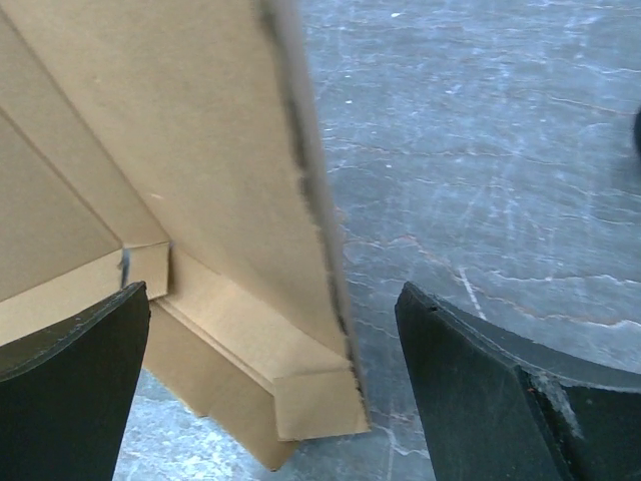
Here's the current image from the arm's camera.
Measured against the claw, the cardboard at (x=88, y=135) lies left.
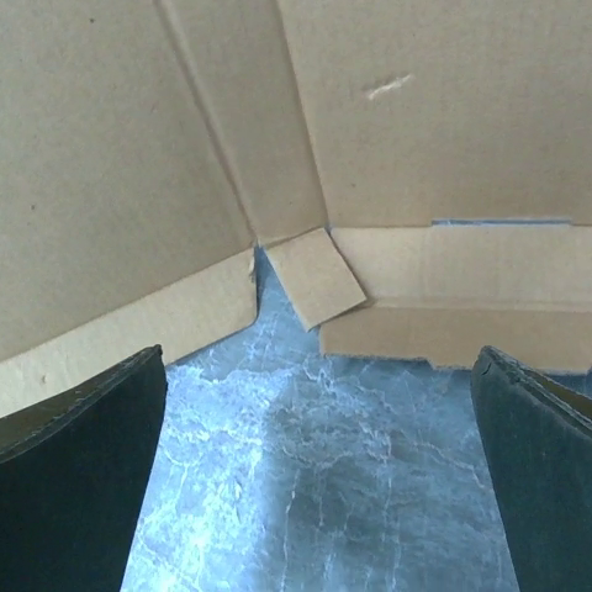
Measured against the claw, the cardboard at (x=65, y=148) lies left.
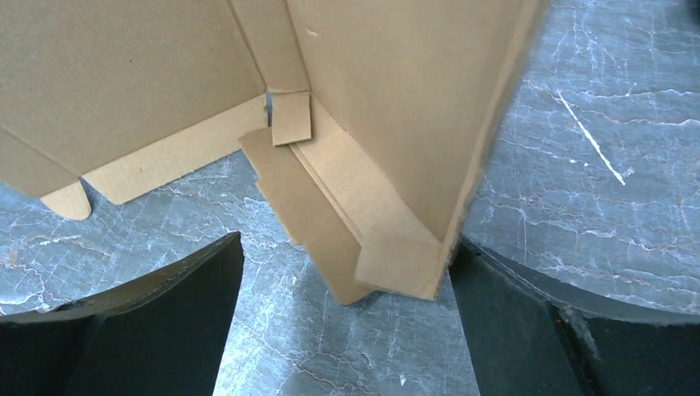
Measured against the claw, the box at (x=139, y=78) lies left.
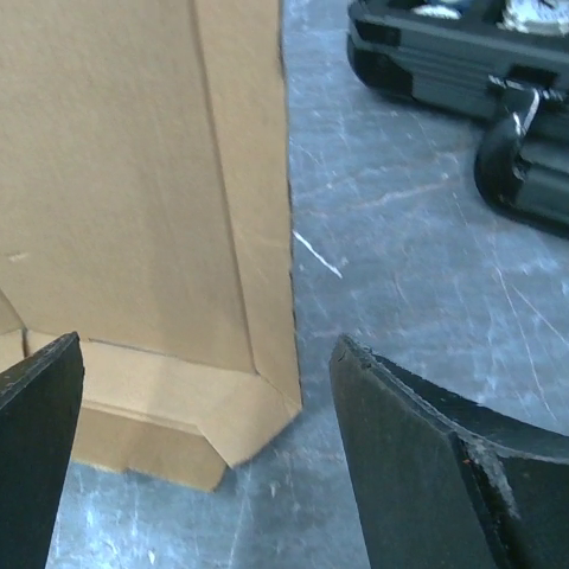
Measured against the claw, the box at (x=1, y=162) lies left.
